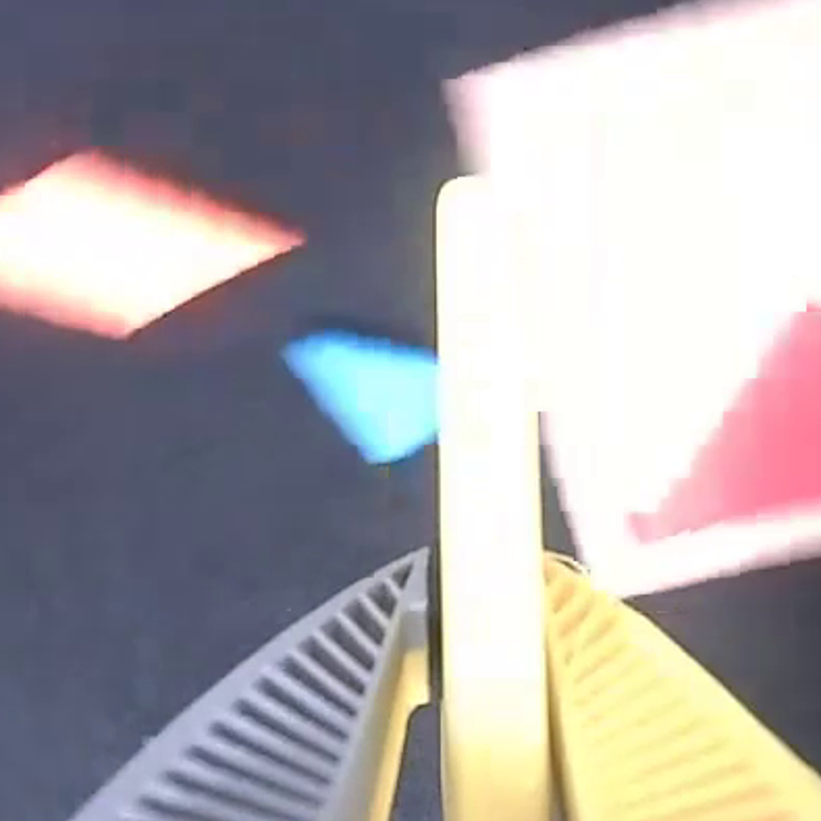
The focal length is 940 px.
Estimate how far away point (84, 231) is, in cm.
19.7
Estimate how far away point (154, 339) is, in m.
0.203
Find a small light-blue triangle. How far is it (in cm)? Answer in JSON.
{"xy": [368, 391], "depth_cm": 20.7}
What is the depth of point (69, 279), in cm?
20.0
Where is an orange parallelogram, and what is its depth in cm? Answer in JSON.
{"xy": [98, 258], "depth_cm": 19.8}
